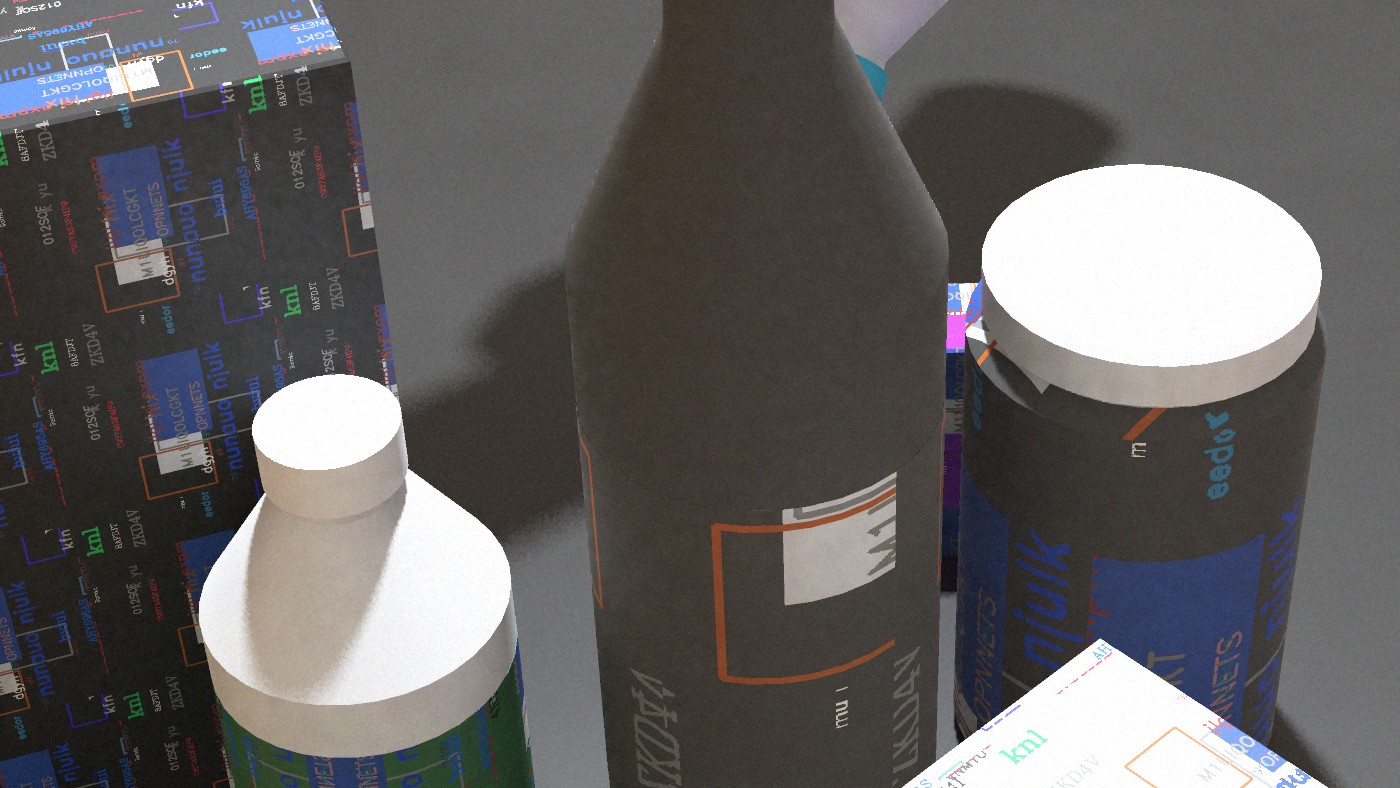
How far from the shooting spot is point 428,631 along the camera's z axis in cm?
53.8

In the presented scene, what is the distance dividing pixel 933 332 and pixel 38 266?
0.18 meters

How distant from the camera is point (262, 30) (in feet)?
1.79

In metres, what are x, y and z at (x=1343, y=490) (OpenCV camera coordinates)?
(0.180, 0.027, 0.735)

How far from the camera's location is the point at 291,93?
0.54 m

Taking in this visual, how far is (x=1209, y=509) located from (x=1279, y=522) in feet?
0.09

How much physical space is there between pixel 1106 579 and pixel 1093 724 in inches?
3.29

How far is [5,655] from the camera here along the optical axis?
0.60 m

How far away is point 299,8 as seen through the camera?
1.813ft

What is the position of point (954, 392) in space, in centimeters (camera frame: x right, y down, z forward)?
(6.6, 0.0, 68.3)

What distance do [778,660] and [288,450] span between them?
0.11 m

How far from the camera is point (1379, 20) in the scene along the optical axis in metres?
0.93

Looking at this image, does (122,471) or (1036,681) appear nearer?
(122,471)

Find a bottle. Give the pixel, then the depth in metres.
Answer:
(361, 613), 0.533 metres

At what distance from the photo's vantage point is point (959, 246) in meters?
0.83

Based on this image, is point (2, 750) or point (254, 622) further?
point (2, 750)

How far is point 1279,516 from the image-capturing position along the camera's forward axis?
59.1cm
